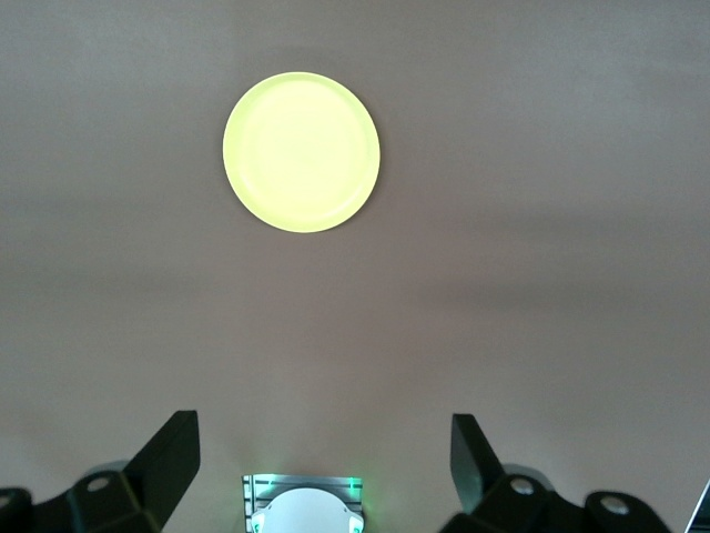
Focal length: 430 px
width across the yellow plate near (302, 144) (inches): 7
